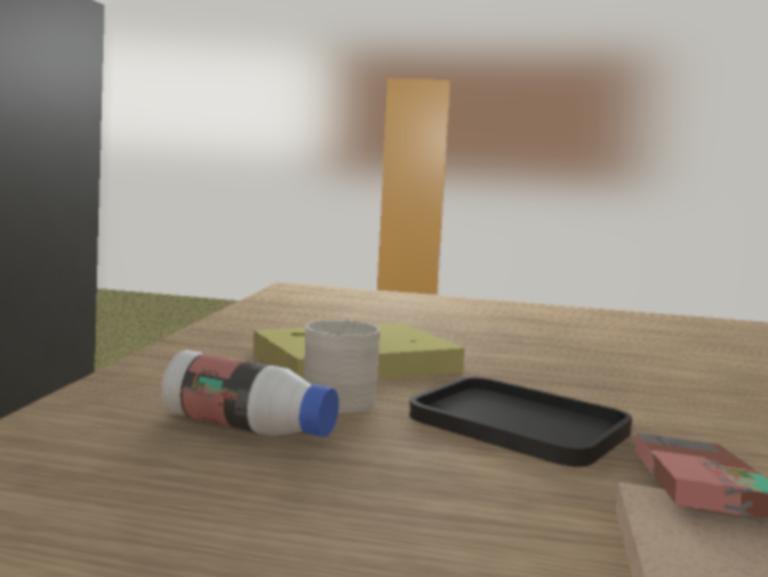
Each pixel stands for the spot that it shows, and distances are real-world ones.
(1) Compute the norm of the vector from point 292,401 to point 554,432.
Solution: about 18.2 centimetres
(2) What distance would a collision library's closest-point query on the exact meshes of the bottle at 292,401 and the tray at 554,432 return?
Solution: about 7.0 centimetres
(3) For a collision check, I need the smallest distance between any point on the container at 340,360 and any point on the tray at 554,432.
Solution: about 2.8 centimetres
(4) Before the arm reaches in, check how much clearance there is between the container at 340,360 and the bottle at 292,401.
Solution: about 3.9 centimetres
